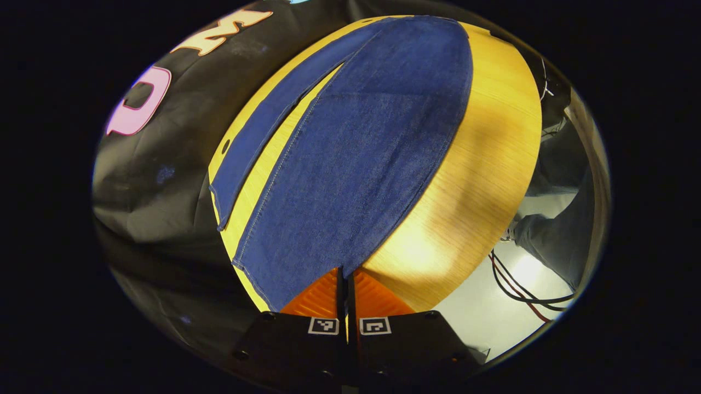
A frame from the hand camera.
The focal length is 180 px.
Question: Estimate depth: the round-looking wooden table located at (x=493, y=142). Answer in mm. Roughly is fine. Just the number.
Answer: 95

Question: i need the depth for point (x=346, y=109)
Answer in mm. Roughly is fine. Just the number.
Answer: 173

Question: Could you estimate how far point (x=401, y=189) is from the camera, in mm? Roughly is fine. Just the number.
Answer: 127

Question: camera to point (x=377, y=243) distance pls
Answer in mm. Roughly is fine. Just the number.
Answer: 129

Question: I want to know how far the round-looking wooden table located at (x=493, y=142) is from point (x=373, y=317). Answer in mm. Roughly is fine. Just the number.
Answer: 158

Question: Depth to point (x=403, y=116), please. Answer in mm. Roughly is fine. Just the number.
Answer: 136

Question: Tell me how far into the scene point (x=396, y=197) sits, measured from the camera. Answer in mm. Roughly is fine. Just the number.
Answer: 128

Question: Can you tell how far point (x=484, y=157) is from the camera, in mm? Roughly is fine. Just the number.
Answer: 99

